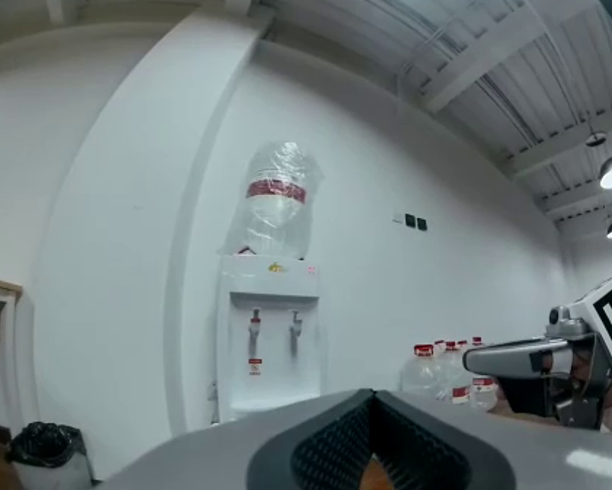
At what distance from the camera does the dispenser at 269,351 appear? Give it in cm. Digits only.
57.0

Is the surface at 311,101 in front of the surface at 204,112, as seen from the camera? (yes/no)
no

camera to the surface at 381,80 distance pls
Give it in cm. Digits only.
188.1

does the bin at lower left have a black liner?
Yes, a black bag lines the bin.

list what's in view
Water dispenser, plastic-wrapped bottle, several clear bottles with red caps, a bin with a black liner, wall switches or sockets, ceiling lamps, gripper fingers and a grey and black mechanical device.

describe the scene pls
A wide-angle view of a white-walled room with exposed ceiling beams. A white dispenser stands against the wall with a plastic-wrapped bottle on top, with a bin to its left and more bottles to its right. Dark gripper fingers show at the bottom edge, and a grey and black mechanical device is on the right.

